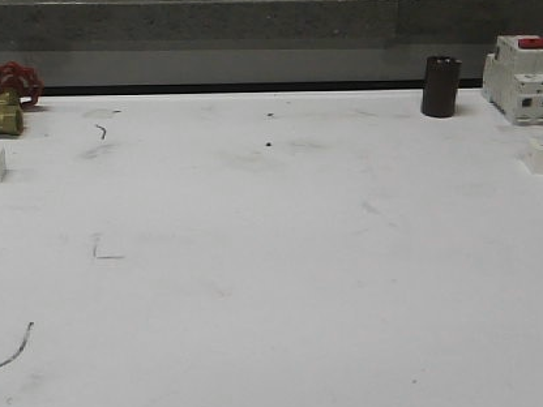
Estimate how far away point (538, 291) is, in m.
0.367
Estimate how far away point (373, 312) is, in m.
0.355
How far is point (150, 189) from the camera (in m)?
0.484
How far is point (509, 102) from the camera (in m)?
0.577
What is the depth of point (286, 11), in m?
0.619
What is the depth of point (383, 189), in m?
0.476
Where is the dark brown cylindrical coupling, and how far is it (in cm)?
(440, 73), 57.6 cm
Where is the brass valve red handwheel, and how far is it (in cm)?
(12, 85), 60.0 cm
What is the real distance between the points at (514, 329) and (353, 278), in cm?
9.0
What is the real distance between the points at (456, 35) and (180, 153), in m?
0.303
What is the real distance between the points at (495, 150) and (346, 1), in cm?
19.8
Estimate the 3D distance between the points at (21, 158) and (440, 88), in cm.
36.9
